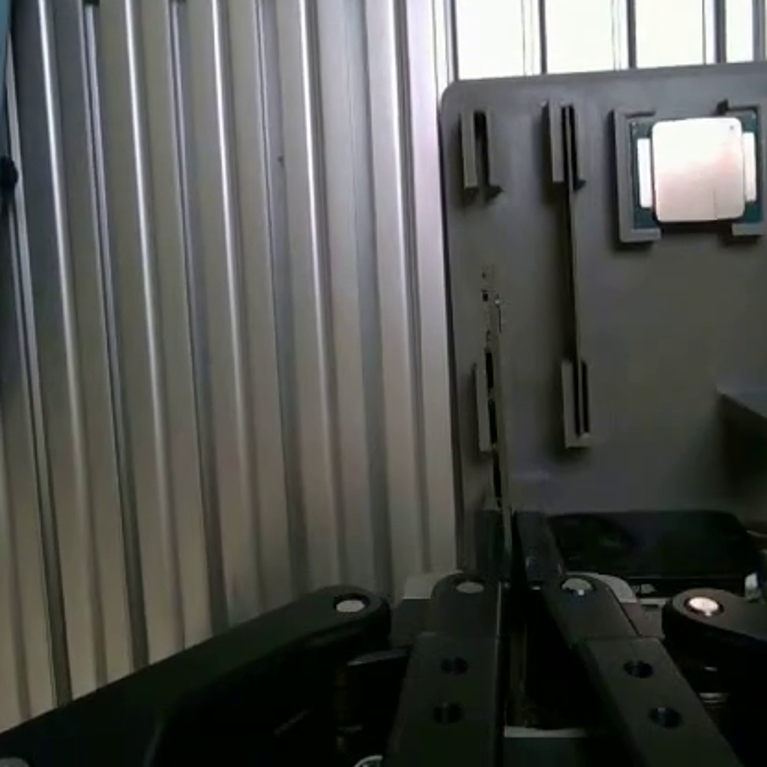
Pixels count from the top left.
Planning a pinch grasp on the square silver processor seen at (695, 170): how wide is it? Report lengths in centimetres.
5 centimetres
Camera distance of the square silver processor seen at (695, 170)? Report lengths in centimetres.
30 centimetres
